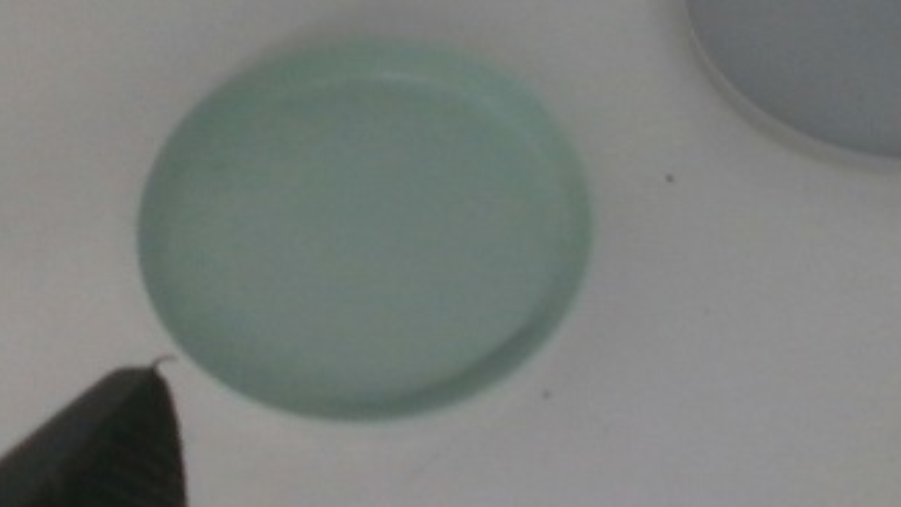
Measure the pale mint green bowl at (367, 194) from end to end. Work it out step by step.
Actual span ≈ 19.2 cm
Opposite edges: (141, 228), (589, 228)
Span in pixels = 589 − 141 = 448 px
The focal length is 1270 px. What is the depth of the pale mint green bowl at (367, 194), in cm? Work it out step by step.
Distance from the camera = focal length × actual span / span in pixels = 1270 × 19.2 / 448 = 54.4 cm
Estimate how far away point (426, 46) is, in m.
0.614
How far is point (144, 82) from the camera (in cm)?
60.8
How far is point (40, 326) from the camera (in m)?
0.518
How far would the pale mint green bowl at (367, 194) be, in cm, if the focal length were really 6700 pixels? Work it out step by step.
Distance from the camera = focal length × actual span / span in pixels = 6700 × 19.2 / 448 = 287.1 cm
